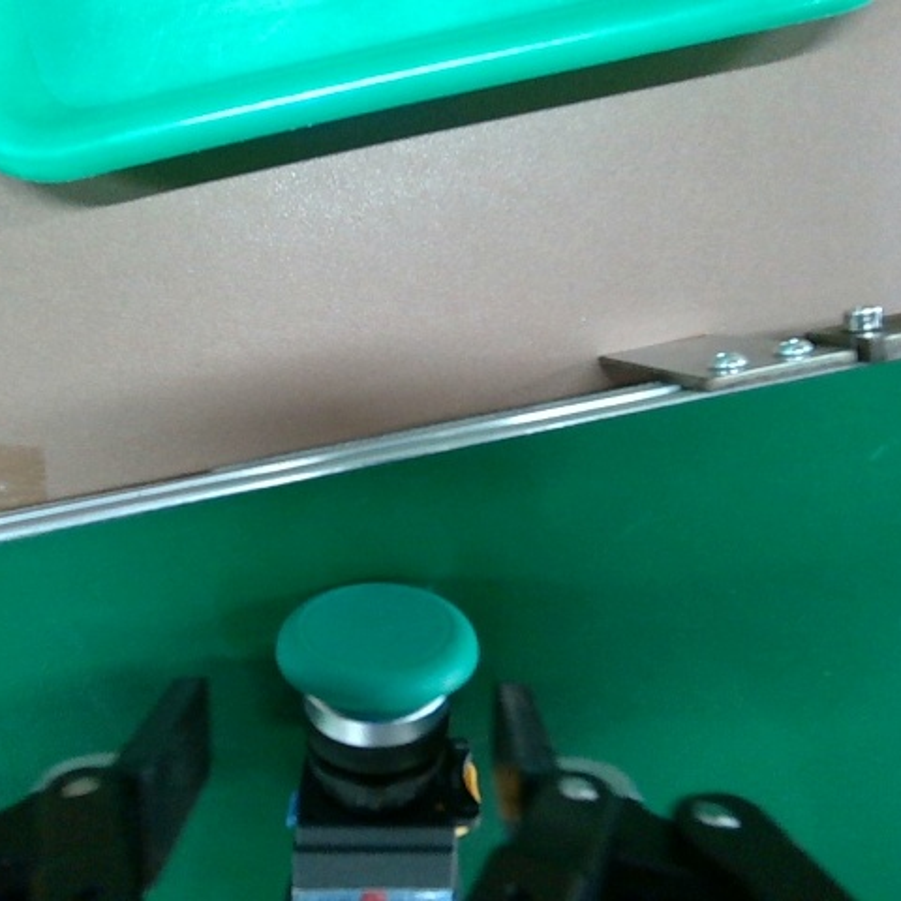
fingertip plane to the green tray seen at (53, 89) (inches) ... 2
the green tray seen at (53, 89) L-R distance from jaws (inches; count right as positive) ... -3
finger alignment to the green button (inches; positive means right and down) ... 0, -1
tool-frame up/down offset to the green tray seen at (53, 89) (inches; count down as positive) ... -6
